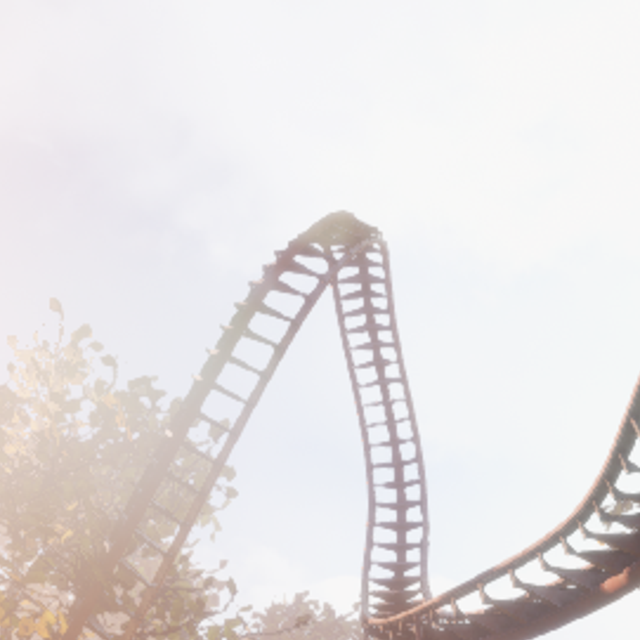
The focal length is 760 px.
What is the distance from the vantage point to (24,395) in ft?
98.3

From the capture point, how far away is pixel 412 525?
3036cm

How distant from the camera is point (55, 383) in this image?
30679 mm

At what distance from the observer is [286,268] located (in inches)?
912

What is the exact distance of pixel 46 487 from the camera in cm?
2235

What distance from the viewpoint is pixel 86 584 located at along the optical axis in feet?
73.1

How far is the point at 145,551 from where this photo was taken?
26.0 meters

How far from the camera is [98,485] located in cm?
2817

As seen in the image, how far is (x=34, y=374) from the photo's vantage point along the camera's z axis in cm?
3041
